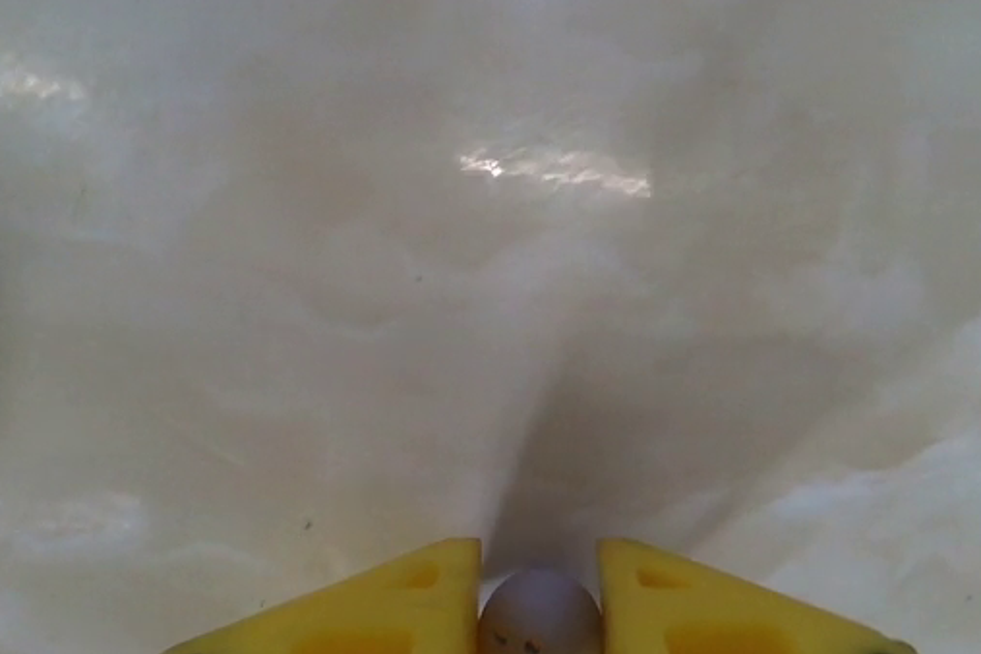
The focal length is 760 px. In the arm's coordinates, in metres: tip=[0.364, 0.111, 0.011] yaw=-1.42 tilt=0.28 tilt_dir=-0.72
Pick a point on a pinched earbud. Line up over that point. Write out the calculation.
Pinched earbud: pixel (540, 653)
Going straight down, the gripper lands at: (535, 578)
Error right in the image ~ -0.002 m
Error up in the image ~ -0.001 m
Image right, in the arm's axes = (cos(yaw), sin(yaw)) = (cos(-1.42), sin(-1.42)) = (0.150, -0.989)
Image up, in the arm's axes = (-sin(yaw), cos(yaw)) = (0.989, 0.150)
Move = error right * image right + error up * image up = -0.002 * (0.150, -0.989) + (-0.001) * (0.989, 0.150) = (-0.001, 0.002) m
Goal = tip + move = (0.364, 0.111) + (-0.001, 0.002) = (0.363, 0.113) m
Length of the move = sqrt((-0.001)**2 + 0.002**2) = 0.002 m
Lined up to begin with (within 0.02 m)? 0.002 < 0.02, so yes
